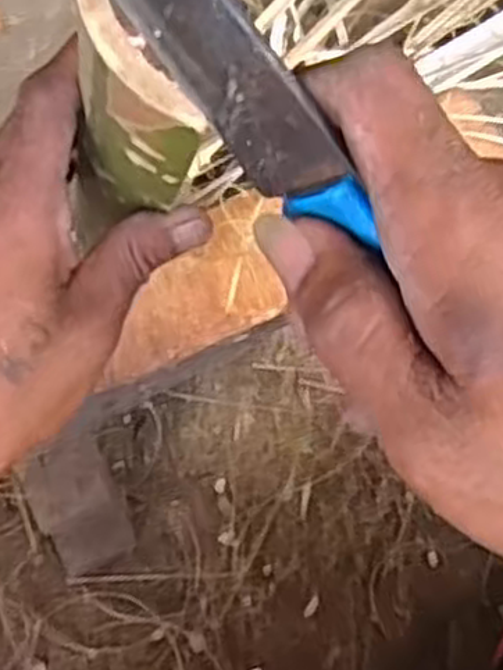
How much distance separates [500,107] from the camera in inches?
36.56

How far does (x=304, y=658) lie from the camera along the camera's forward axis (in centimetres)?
73.4

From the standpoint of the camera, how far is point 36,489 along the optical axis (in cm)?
71.9

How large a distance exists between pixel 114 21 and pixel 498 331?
0.12m

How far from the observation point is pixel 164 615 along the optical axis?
73.5cm

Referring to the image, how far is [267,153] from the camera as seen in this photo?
0.23m

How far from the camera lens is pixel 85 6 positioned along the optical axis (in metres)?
0.23

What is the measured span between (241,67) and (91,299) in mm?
129

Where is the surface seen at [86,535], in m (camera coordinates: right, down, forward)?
(-0.115, 0.137, 0.731)

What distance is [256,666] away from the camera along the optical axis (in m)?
0.73

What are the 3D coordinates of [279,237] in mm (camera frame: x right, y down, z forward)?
(6, -22, 224)

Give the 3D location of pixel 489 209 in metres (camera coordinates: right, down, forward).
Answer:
(0.048, -0.025, 0.196)

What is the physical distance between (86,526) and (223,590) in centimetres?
10.8

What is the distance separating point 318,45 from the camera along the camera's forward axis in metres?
0.92

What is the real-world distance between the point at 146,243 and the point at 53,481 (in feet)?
1.40

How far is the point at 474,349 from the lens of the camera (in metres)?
0.19
